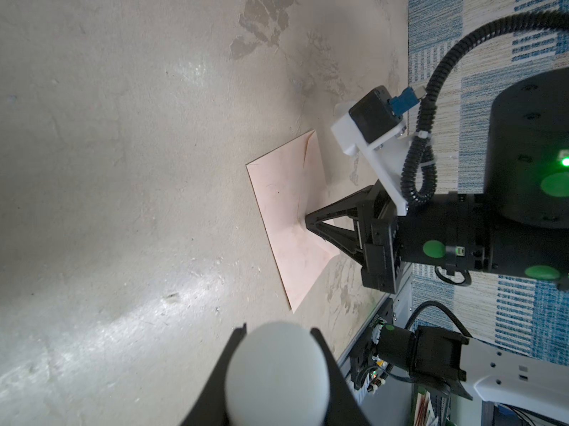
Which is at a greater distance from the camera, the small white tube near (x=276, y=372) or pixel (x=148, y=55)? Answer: pixel (x=148, y=55)
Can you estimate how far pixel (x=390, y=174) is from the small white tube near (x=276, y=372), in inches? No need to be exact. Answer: approx. 7 inches
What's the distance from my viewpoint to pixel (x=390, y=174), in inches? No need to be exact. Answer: approx. 8 inches
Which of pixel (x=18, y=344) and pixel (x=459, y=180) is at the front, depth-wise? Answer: pixel (x=18, y=344)
